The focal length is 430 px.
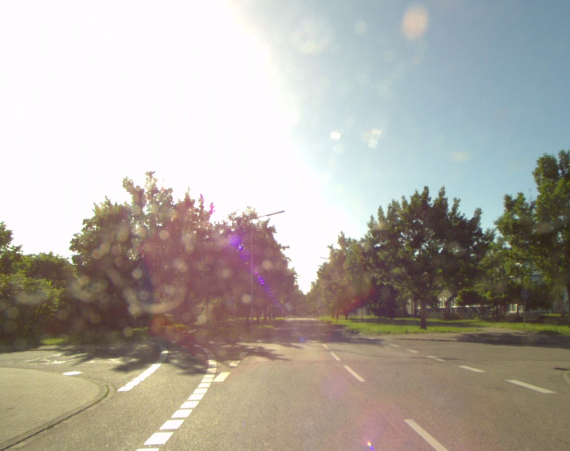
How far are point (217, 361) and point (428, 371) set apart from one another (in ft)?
23.1

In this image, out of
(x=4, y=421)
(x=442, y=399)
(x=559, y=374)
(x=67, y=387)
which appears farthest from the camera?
(x=559, y=374)

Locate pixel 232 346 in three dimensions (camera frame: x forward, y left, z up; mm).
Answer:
(20665, 2668, -6081)

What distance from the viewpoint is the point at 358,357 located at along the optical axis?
51.7 feet

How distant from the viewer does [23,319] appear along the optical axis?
23.6 m

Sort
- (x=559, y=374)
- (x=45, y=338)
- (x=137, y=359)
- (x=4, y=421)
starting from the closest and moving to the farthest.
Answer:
(x=4, y=421) < (x=559, y=374) < (x=137, y=359) < (x=45, y=338)

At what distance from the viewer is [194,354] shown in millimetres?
17052

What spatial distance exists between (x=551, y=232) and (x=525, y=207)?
2473mm

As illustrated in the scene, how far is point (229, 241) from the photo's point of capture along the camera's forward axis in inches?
1585

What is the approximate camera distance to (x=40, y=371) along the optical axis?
42.2 feet

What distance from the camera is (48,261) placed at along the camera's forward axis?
133 ft

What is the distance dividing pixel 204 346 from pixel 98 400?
12968 mm

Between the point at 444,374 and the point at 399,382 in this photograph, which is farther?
the point at 444,374

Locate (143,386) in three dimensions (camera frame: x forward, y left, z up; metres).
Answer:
(9.88, 3.49, -3.92)

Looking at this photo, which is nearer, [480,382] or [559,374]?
[480,382]

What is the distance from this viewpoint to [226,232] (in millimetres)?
42055

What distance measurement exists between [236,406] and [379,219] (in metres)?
28.6

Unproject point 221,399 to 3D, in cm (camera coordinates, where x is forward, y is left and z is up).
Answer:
(810, 131, -350)

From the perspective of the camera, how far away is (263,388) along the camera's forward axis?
9.09 meters

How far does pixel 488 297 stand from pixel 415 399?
124ft

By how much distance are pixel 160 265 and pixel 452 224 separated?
23.3 m

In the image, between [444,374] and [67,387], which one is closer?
[67,387]

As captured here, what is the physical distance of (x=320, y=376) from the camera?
35.9 ft
